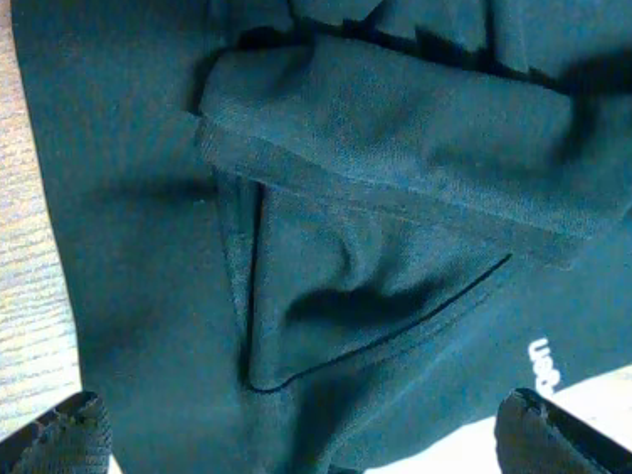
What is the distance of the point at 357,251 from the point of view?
19.5 centimetres

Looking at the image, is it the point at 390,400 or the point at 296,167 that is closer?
the point at 296,167

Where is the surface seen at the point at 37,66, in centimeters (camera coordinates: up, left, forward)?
(5.5, 8.9, 17.1)

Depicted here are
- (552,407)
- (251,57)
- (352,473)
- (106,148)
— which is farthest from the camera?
(352,473)

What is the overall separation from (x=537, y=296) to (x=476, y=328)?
3.1 centimetres

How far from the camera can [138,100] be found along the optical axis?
0.588 ft

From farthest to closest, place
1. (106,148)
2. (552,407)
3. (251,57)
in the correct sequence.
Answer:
(106,148), (251,57), (552,407)

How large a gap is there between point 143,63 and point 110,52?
1.1 centimetres

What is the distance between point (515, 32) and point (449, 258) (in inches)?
3.36

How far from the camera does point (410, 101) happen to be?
17.3cm

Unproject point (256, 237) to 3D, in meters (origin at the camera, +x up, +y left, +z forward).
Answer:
(0.000, 0.021, 0.192)

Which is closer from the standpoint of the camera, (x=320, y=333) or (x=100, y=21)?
(x=100, y=21)

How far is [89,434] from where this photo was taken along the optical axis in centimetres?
8.9

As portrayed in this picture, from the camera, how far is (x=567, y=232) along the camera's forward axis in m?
0.190

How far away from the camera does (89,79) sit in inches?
6.88

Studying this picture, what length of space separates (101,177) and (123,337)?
57mm

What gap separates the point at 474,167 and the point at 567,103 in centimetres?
4.8

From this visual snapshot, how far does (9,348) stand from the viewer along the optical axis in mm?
203

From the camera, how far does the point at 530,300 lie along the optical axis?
0.220m

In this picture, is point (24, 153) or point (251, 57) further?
point (24, 153)

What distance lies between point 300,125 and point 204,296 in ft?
0.235

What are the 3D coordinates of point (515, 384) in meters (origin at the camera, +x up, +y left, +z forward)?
(-0.061, -0.083, 0.230)

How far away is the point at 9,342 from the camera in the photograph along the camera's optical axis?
0.664 feet
